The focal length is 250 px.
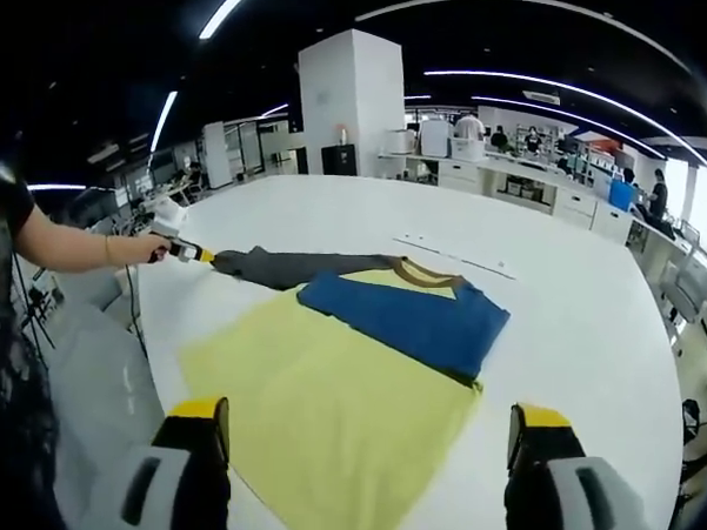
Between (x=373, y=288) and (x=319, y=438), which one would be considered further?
(x=373, y=288)

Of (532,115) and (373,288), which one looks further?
(532,115)

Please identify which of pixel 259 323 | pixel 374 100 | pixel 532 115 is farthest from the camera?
pixel 532 115

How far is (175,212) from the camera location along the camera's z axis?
395mm

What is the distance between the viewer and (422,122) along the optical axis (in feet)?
6.744

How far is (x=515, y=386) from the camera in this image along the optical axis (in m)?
0.223

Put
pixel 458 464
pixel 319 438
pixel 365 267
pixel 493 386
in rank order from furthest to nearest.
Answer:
pixel 365 267, pixel 493 386, pixel 319 438, pixel 458 464

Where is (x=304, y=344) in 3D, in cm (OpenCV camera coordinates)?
(-6.7, 10.6, 31.5)

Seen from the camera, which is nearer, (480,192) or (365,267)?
(365,267)

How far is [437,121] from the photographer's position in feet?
6.508

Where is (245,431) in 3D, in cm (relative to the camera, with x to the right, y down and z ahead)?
(-12.1, 17.6, 20.5)

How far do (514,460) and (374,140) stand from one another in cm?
296.8

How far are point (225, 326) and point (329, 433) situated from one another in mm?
252

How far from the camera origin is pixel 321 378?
266mm

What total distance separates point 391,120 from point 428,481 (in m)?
3.237

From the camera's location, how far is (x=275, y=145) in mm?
5767

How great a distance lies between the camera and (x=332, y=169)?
8.586 ft

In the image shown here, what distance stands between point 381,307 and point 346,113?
2.674m

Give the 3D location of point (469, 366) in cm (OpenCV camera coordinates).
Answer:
(13.7, 11.7, 25.2)

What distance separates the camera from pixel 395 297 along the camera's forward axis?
0.382m

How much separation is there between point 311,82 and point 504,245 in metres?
3.050

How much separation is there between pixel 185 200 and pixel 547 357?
531.5cm

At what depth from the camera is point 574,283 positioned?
0.376 m
